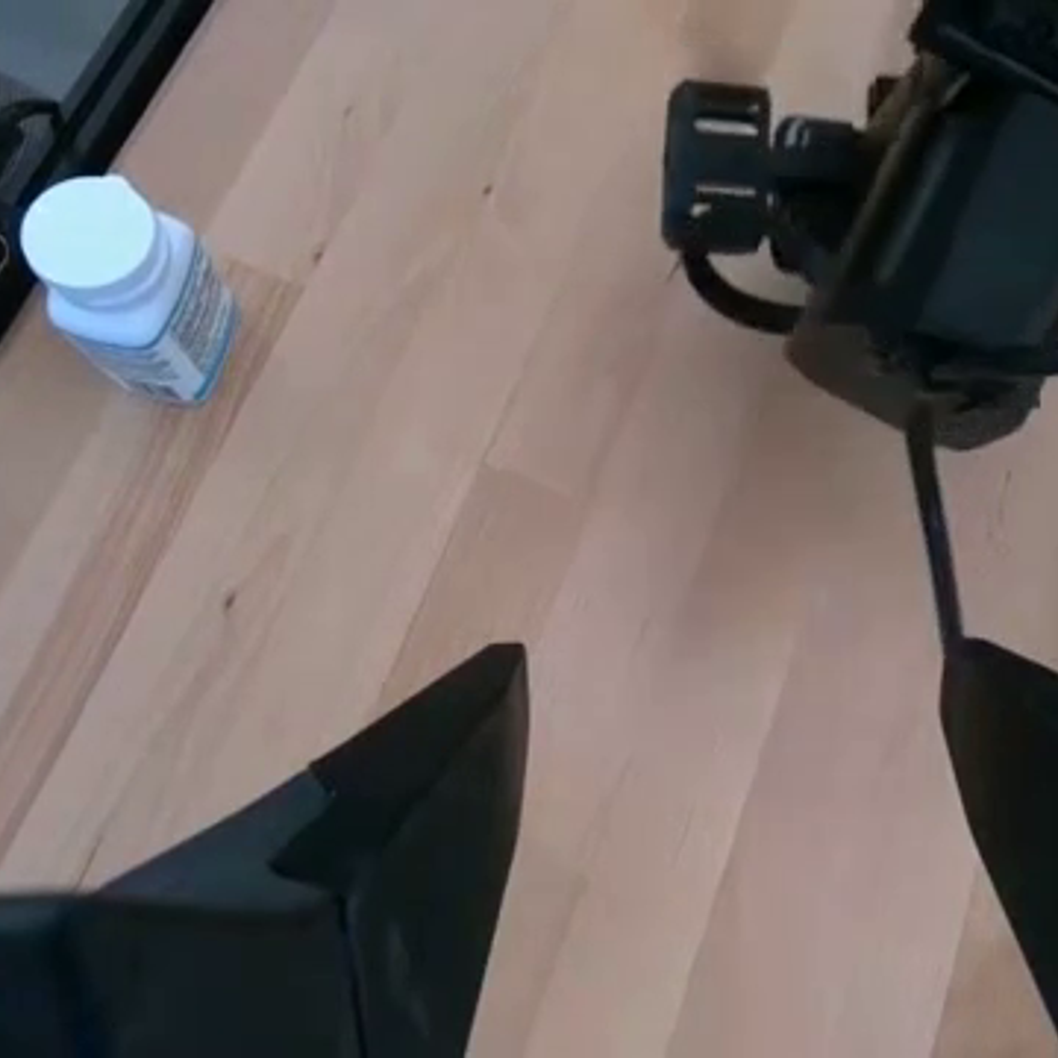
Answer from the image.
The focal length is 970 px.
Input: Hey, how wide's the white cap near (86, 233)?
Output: Approximately 4.0 centimeters.
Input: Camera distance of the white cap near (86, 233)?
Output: Approximately 30.0 centimeters.
